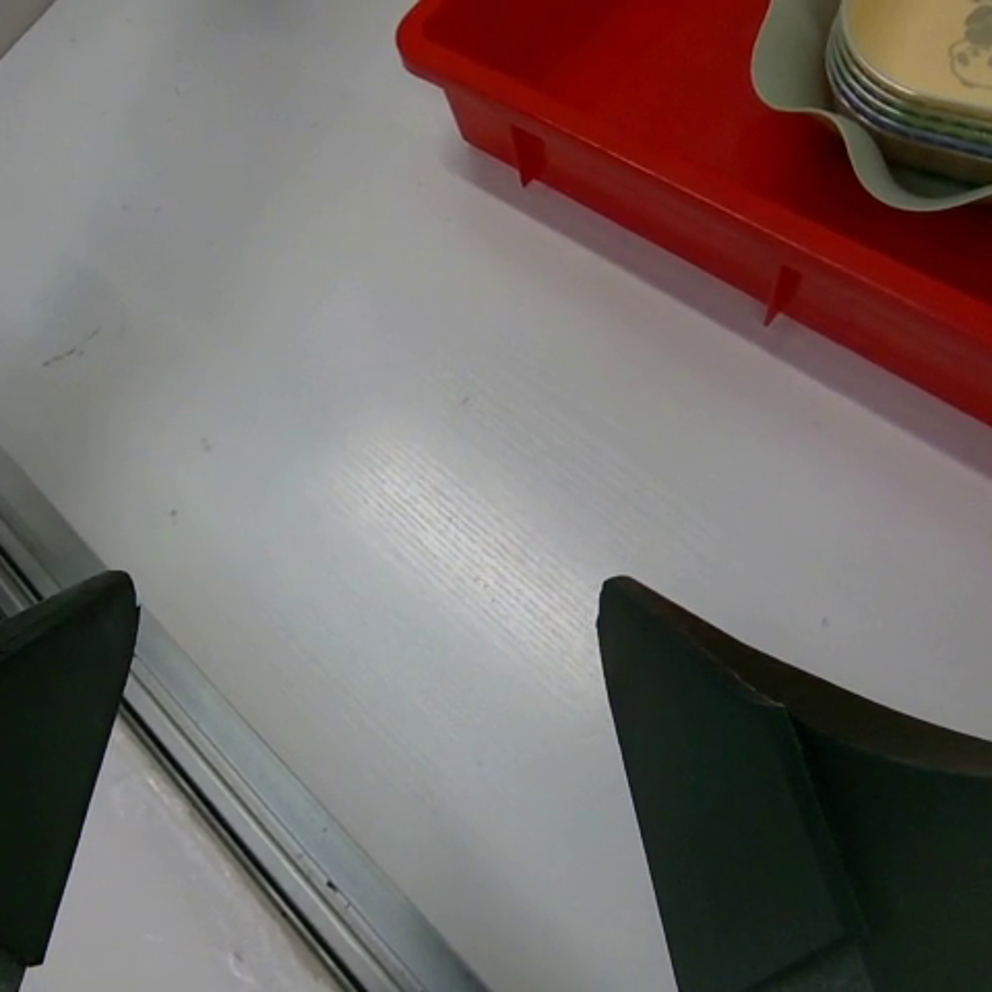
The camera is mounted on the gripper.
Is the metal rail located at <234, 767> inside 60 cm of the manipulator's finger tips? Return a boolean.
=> true
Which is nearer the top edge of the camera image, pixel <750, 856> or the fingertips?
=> The fingertips are closer to the top edge than pixel <750, 856>.
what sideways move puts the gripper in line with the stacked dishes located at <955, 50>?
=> The off-center distance of the stacked dishes located at <955, 50> from the gripper centerline is 24.5 cm to the right.
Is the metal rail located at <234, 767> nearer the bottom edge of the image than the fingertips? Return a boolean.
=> True.
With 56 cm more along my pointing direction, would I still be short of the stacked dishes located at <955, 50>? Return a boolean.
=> false
